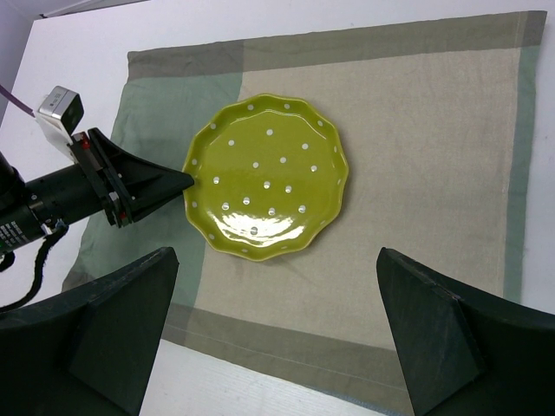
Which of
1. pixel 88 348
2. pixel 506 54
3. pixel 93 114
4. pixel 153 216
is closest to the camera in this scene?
pixel 88 348

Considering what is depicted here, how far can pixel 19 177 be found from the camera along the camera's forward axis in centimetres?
31.5

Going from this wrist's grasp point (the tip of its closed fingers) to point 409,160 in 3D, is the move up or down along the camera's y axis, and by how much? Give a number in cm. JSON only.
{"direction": "up", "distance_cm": 6.9}

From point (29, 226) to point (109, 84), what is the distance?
1.082ft

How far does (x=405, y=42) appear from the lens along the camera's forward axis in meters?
0.391

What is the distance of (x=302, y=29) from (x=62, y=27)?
1.658ft

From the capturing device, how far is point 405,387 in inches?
12.37

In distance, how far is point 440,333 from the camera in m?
0.090

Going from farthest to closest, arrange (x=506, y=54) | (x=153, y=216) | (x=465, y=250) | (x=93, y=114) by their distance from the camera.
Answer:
(x=93, y=114) > (x=153, y=216) > (x=506, y=54) > (x=465, y=250)

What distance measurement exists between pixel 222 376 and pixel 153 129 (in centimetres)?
34.8

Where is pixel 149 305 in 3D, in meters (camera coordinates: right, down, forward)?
(-0.044, 0.035, 0.120)

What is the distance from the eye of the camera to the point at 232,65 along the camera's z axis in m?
0.476

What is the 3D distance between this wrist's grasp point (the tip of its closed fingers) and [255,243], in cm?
24.4

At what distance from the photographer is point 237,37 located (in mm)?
487

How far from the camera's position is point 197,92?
487 mm

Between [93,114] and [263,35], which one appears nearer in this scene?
[263,35]

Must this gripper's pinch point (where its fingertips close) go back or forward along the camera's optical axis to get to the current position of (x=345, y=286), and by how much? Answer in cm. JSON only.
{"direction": "forward", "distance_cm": 20.4}

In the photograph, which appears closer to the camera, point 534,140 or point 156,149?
point 534,140

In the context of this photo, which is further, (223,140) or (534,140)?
(223,140)

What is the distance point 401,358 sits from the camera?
0.389ft

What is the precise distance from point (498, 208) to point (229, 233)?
279 millimetres

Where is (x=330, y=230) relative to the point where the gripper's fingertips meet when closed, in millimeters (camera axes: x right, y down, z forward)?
(61, 5, 223)

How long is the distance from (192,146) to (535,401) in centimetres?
41.2

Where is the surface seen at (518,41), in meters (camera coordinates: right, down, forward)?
(0.250, -0.170, 0.347)

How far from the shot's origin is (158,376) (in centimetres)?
40.8

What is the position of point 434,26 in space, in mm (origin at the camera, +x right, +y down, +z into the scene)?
(181, -205, 383)

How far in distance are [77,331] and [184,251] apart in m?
0.362
